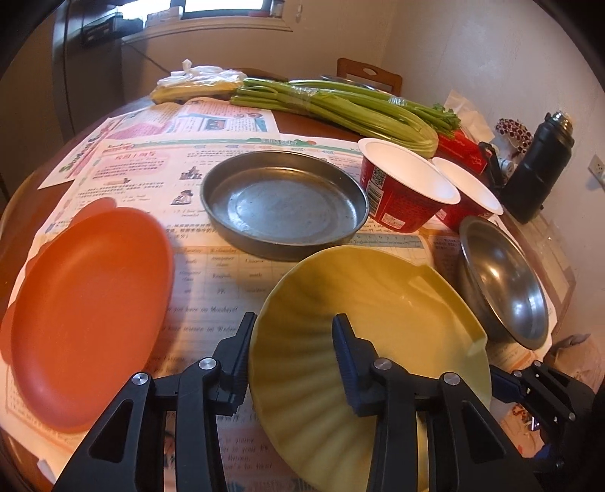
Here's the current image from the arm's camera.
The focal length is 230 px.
point (275,98) observed depth	14.2 inches.
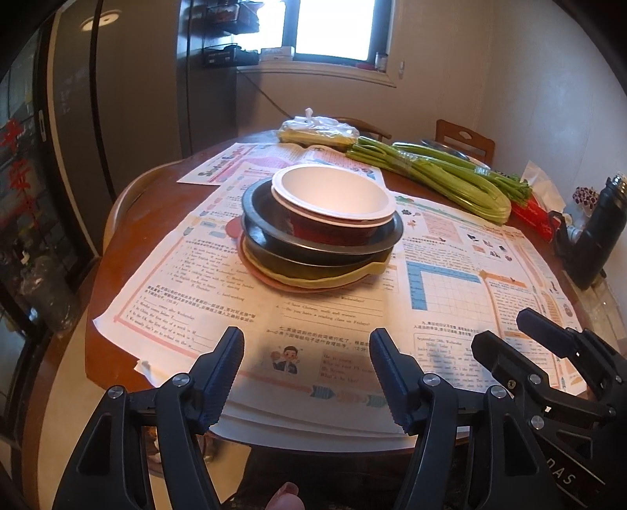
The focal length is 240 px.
point (423,91) observed depth	40.9 inches.
